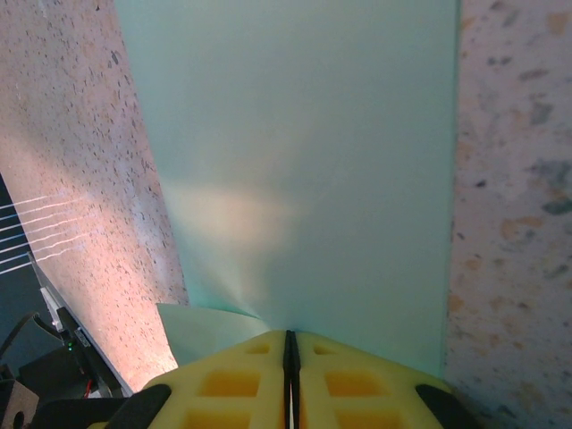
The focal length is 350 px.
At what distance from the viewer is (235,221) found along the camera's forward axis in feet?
0.315

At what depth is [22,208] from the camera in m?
0.464

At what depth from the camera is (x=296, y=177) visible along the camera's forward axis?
74 mm

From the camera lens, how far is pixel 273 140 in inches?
2.94

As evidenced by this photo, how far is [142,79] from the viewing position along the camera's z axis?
0.108 metres

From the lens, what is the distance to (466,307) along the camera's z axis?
0.056 meters

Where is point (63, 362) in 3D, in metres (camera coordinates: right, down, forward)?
(-0.254, 0.163, 0.391)

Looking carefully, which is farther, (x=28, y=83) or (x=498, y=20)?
(x=28, y=83)

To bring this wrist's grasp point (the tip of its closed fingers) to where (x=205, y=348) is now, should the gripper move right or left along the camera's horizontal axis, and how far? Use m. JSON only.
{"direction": "left", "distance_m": 0.031}

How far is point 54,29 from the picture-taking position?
0.494ft

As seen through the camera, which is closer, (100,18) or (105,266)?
(100,18)

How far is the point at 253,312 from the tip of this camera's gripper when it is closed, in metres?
0.017

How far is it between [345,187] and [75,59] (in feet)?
0.459

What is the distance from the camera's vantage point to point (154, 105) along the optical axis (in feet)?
0.354

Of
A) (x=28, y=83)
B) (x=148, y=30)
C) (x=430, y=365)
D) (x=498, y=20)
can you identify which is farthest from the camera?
(x=28, y=83)

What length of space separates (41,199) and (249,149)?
330mm

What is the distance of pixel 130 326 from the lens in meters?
0.232

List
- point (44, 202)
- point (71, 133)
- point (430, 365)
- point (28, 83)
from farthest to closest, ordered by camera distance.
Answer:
1. point (44, 202)
2. point (28, 83)
3. point (71, 133)
4. point (430, 365)

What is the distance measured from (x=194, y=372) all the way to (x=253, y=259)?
35 mm

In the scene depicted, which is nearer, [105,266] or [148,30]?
[148,30]

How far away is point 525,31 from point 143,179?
0.125 metres

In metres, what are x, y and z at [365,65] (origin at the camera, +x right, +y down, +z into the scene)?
(0.012, -0.024, 0.055)

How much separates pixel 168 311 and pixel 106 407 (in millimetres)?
37

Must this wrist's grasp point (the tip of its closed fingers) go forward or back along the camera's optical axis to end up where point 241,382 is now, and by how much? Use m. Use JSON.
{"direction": "back", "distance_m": 0.024}

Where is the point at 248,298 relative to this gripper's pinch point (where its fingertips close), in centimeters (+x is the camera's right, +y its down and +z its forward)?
(-1.3, -1.1, 1.1)

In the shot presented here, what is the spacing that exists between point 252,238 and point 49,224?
0.332 m

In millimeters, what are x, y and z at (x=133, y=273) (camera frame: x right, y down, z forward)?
(-81, 30, 185)
